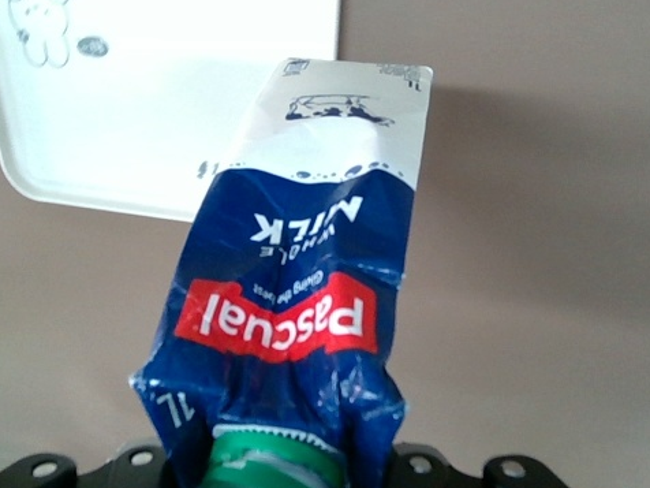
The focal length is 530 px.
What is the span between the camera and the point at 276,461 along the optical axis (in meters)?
0.102

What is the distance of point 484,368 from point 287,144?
0.383 m

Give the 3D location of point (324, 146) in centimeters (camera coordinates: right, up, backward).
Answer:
(0.0, 3.0, -16.1)

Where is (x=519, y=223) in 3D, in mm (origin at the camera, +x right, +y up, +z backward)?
(152, 16, -413)

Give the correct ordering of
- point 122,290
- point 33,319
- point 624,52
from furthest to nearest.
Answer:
point 33,319 > point 122,290 > point 624,52

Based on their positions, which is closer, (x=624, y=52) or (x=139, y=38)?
(x=624, y=52)

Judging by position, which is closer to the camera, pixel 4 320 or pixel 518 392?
pixel 518 392

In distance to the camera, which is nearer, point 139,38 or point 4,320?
point 139,38

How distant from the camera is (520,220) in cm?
41.2

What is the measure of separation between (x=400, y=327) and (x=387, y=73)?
1.001 ft

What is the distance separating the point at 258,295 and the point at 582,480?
523mm

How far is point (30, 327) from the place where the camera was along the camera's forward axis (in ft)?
1.912

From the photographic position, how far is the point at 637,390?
460mm

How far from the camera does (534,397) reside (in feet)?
1.592

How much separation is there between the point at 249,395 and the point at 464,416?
1.482 ft

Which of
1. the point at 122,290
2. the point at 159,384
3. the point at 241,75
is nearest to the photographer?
the point at 159,384

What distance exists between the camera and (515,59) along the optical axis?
0.360m

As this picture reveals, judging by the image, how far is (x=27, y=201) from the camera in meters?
0.504

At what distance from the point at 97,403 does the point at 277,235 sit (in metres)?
0.575

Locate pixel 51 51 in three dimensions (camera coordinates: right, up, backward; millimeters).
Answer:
(-227, 160, -427)

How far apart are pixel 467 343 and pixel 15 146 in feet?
1.470

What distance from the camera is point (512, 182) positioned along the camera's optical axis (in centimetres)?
40.0

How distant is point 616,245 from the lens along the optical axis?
40.5cm
